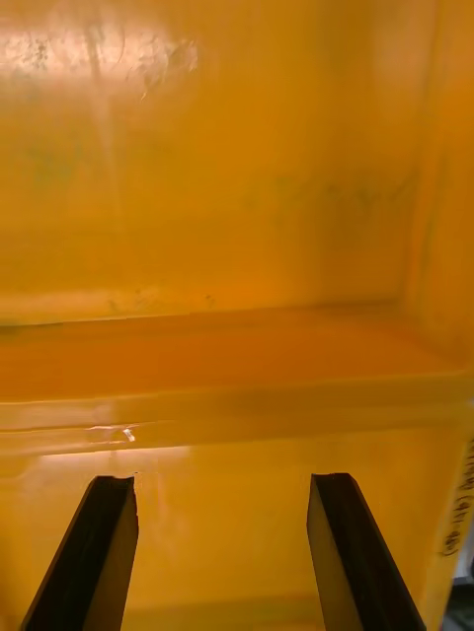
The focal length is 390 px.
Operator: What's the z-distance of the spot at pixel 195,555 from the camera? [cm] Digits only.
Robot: 30
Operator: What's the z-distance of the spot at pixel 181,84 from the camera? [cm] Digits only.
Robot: 17
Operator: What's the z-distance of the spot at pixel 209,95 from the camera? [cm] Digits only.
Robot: 17
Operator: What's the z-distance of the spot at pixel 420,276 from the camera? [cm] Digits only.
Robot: 20
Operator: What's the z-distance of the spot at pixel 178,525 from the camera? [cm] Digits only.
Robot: 28
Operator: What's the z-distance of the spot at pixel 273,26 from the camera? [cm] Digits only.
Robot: 16
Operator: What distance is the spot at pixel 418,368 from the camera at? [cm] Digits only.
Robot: 16
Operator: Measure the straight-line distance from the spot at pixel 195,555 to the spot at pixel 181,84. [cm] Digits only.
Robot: 32
